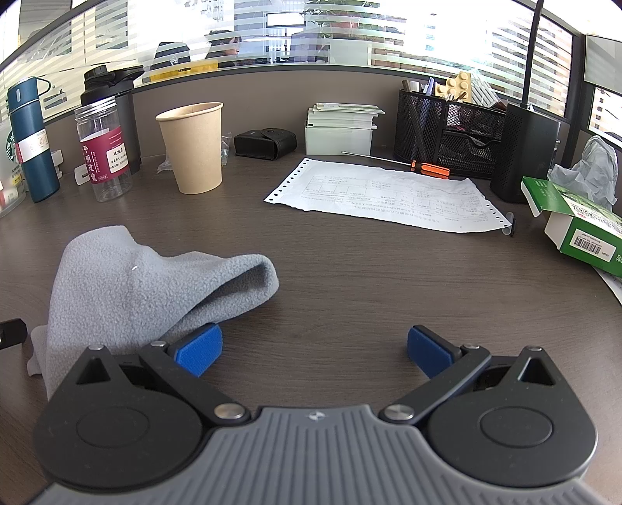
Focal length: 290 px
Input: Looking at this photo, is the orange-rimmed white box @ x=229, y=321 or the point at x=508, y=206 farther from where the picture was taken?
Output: This photo doesn't show any orange-rimmed white box.
